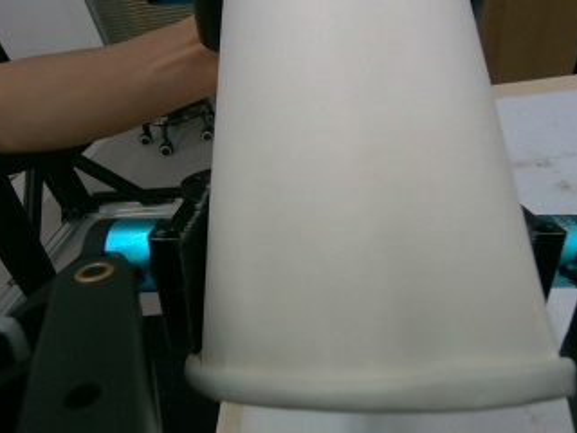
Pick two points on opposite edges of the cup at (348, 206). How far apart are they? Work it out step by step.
Actual span ≈ 6.1 cm
Edge pixels: (210, 206), (520, 206)
Apparent span = 520 - 210 = 310 px
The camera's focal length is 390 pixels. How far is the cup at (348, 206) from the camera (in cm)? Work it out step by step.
Distance from the camera = focal length * actual span / apparent span = 390 * 6.1 / 310 = 7.7 cm
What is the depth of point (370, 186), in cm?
7.3
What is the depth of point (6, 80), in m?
0.304
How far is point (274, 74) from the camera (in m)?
0.078
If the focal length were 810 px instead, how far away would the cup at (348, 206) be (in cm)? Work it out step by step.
Distance from the camera = focal length * actual span / apparent span = 810 * 6.1 / 310 = 15.9 cm
